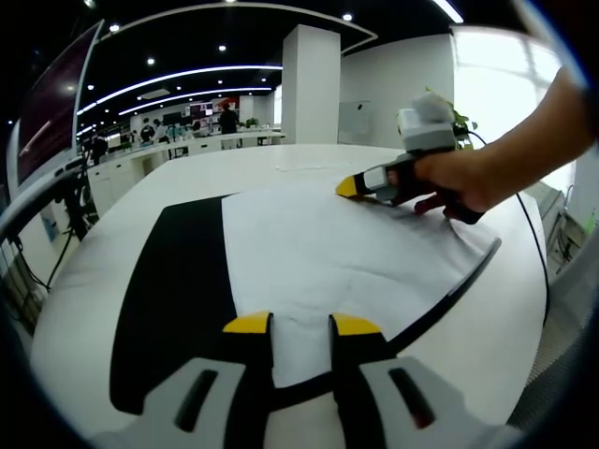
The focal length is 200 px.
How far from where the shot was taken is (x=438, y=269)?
0.480ft

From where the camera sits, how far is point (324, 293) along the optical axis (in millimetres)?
138

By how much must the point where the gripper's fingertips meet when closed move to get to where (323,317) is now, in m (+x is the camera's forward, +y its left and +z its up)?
(0.004, -0.011, -0.003)

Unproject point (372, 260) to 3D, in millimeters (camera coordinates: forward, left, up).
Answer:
(166, -63, -32)

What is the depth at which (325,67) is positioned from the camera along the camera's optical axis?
2.22 m

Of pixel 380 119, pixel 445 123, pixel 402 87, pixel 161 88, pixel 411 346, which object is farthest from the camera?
pixel 161 88

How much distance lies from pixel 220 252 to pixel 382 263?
15.4cm

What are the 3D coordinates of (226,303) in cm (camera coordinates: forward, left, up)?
(13.0, 5.5, -5.9)

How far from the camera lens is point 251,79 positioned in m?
5.07

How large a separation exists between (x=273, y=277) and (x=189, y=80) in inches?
262.66

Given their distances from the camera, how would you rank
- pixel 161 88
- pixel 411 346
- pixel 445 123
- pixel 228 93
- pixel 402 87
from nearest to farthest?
pixel 411 346
pixel 445 123
pixel 402 87
pixel 161 88
pixel 228 93

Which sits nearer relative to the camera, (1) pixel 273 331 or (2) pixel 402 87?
(1) pixel 273 331

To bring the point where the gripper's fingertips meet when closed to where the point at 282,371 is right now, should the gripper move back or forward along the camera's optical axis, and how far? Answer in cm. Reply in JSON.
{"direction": "back", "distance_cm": 3.0}

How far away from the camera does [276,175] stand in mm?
433

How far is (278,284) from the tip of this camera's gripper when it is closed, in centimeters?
4.0

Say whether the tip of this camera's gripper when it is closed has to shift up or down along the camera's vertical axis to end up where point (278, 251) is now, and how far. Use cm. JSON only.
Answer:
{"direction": "up", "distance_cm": 3.3}

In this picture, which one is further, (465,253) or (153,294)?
(465,253)

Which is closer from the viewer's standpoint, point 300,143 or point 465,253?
point 465,253

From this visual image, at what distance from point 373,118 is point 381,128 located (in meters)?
0.25

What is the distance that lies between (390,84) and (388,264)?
3.28 metres

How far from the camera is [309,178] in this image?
414mm

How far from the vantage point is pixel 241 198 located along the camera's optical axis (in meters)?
0.30

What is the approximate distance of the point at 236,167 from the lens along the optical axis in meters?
0.51

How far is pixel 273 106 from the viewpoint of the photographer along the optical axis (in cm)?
571.5

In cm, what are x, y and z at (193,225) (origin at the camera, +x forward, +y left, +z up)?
(22.8, 14.1, -0.2)

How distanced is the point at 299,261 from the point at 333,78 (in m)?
3.16

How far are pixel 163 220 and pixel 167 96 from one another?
699.7cm
